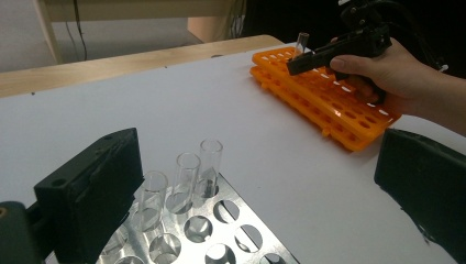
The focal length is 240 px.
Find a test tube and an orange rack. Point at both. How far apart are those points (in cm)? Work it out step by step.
Test tube: at (147, 216), depth ≈ 14.9 cm
Orange rack: at (353, 121), depth ≈ 33.2 cm
Offset across the image ≈ 23.2 cm
Depth offset = 33.2 - 14.9 = 18.3 cm
Straight-line distance = √(offset across the image² + depth offset²) = √(23.2² + 18.3²) = 29.5 cm
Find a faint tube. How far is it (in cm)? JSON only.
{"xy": [211, 145], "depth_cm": 15.9}
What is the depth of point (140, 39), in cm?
194.2
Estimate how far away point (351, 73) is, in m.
0.32
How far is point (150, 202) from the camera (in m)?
0.14
